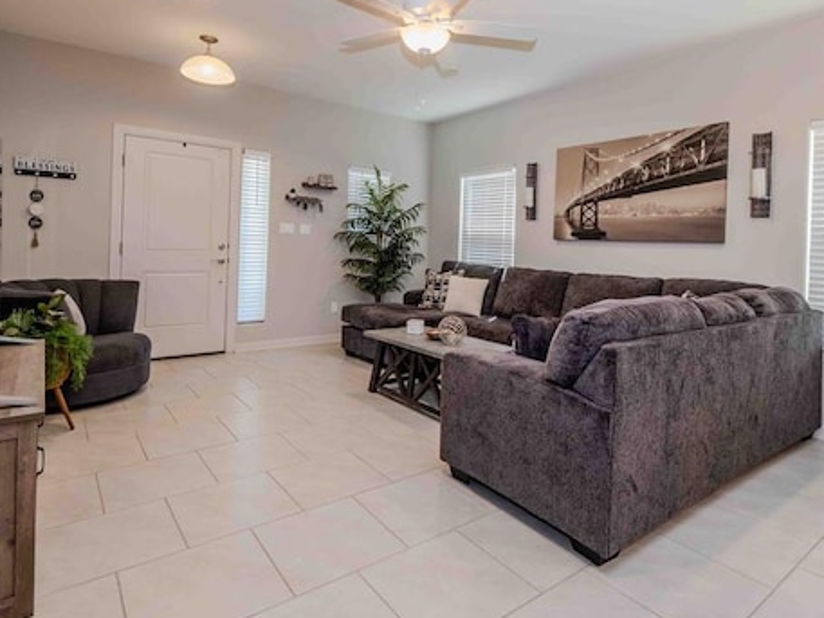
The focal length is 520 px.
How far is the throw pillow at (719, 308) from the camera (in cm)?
243.0
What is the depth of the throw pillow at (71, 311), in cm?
350.2
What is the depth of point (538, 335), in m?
2.385
